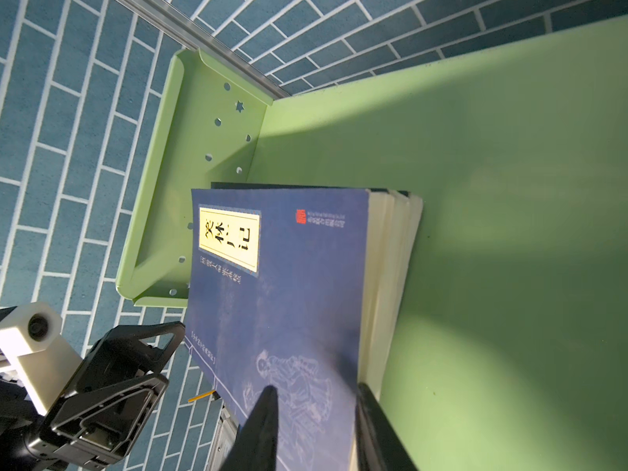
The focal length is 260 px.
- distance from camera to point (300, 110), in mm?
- 224 millimetres
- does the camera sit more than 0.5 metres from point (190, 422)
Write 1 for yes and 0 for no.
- 1
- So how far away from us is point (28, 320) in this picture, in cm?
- 19.6 centimetres
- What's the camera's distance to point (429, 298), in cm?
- 12.1 centimetres
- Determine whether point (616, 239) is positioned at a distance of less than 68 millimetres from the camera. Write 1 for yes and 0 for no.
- 0
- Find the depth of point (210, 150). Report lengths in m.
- 0.239 metres
